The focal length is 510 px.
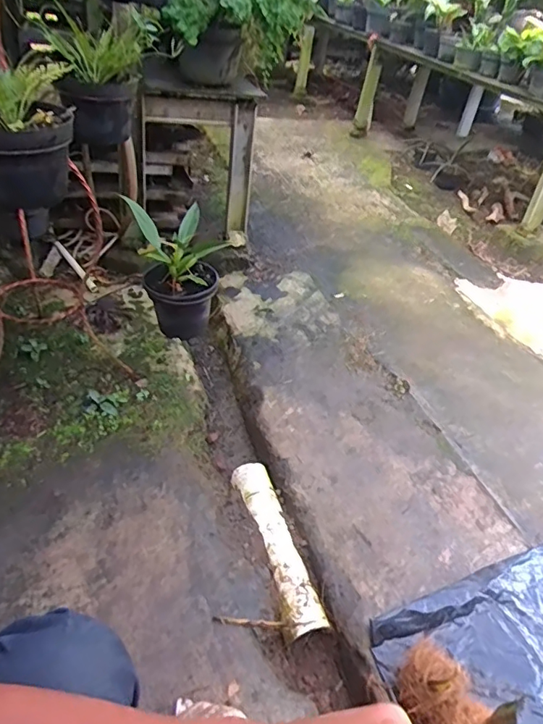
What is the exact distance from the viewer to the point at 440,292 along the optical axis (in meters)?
1.905

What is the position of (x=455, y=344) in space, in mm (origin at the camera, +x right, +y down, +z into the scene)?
(606, -58, 1661)

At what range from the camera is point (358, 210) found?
8.105ft

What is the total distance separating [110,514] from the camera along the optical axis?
1027 millimetres

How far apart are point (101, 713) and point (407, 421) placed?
110.4 cm

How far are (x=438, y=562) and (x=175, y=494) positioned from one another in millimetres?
552

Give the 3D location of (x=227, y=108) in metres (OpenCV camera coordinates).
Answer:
(-0.138, -0.797, 1.591)

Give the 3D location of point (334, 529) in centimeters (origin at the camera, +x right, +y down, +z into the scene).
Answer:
(13.0, 34.7, 104.7)

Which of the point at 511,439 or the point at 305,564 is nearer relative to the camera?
the point at 305,564

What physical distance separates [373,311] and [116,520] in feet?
3.633

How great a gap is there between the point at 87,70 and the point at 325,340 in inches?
36.44

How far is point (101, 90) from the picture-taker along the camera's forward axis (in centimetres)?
104.7

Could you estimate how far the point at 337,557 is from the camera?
3.283 feet

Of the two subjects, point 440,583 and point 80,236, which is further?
point 80,236

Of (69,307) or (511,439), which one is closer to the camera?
(511,439)

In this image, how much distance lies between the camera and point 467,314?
179.2cm

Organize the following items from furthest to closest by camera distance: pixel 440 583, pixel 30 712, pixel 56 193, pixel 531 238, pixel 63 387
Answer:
pixel 531 238
pixel 63 387
pixel 440 583
pixel 56 193
pixel 30 712

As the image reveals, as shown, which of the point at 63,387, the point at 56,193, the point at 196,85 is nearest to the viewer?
the point at 56,193

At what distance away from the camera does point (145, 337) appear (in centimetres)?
146.5

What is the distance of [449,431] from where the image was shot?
130.8cm

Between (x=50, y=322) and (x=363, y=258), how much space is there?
122.5 centimetres

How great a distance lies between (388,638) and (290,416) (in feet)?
1.841

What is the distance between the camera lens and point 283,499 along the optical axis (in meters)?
1.114
